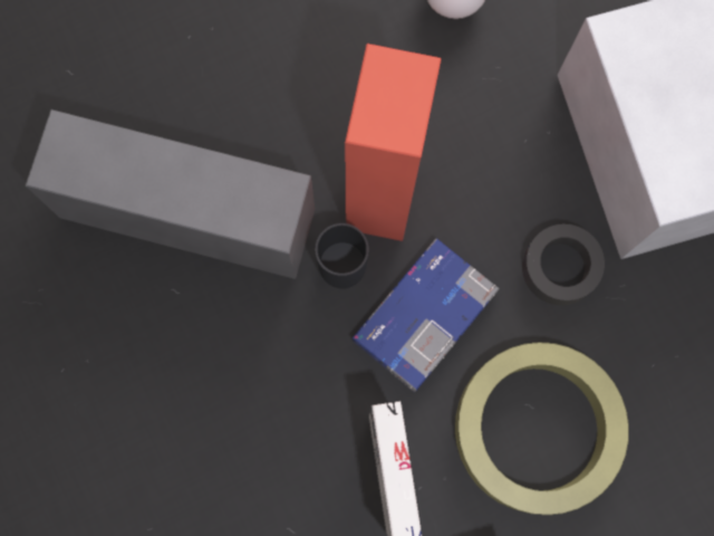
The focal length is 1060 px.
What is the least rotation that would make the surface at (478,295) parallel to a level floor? 0°.
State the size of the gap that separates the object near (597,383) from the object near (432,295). 0.9 in.
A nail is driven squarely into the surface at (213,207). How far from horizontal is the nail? 90°.
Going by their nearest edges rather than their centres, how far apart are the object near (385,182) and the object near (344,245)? 0.3 in.
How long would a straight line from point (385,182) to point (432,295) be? 4.8 in.
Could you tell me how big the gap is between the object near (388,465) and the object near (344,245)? 3.2 in.
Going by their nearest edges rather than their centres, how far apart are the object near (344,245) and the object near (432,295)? 0.8 in.
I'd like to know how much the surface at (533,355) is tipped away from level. 0°.
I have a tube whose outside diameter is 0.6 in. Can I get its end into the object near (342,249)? Yes.
